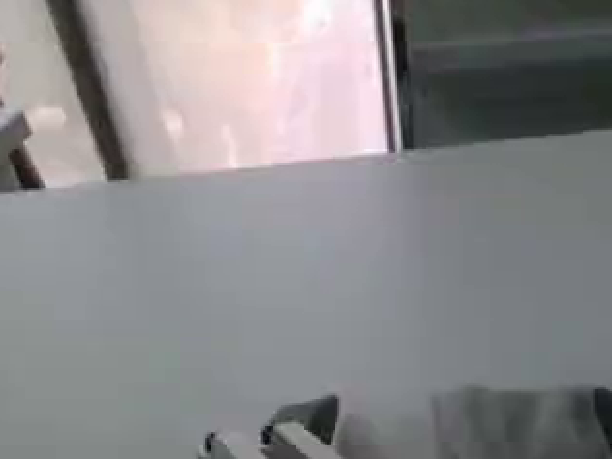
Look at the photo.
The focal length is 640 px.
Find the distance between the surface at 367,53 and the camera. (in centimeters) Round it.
152
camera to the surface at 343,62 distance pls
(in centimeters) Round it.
154
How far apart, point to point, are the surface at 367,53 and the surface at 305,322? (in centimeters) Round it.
133
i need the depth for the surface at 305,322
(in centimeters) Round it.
28
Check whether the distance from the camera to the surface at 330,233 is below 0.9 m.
yes
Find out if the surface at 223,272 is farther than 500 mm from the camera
no
